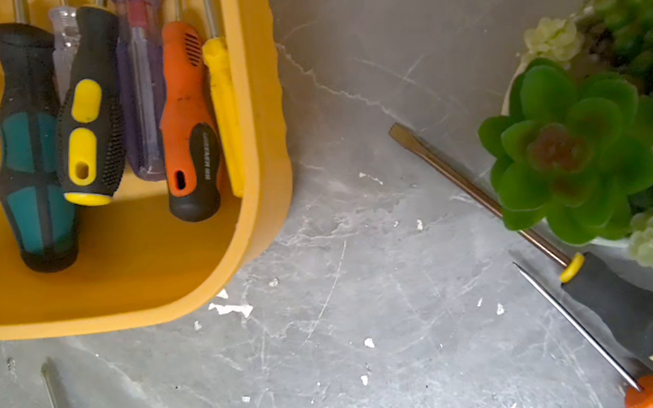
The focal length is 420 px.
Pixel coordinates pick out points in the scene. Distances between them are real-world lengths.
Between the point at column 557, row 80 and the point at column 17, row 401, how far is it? About 32.0 centimetres, straight-line.
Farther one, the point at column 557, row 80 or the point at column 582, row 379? The more distant is the point at column 582, row 379.
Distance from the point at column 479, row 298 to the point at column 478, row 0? It comes to 12.9 centimetres.
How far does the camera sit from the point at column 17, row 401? Somewhere near 26.1 centimetres.
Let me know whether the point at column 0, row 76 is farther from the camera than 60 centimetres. no
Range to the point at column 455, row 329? About 19.8 centimetres.
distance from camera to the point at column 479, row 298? 19.5 centimetres or so.
